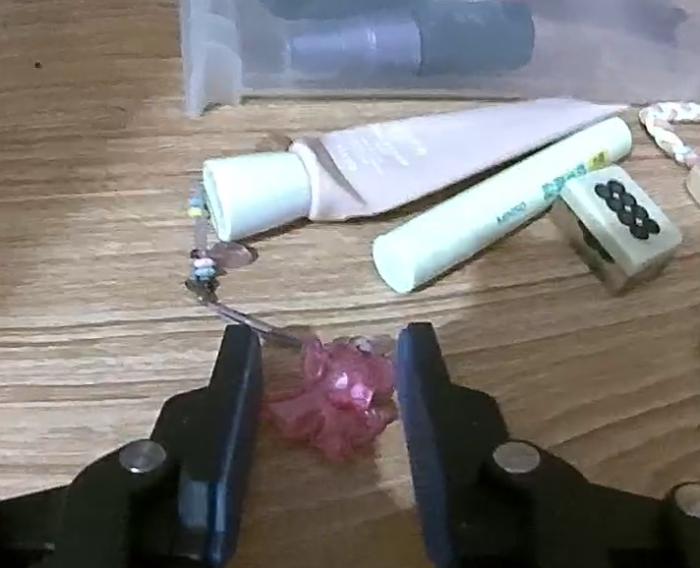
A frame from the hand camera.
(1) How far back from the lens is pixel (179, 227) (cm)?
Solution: 15.7 cm
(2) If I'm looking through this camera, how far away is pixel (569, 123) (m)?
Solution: 0.184 m
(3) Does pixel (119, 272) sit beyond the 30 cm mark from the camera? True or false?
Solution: false
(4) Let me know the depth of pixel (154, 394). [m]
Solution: 0.129 m
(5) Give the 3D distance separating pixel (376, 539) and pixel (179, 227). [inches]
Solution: 3.7 in
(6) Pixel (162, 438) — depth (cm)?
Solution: 8.8 cm
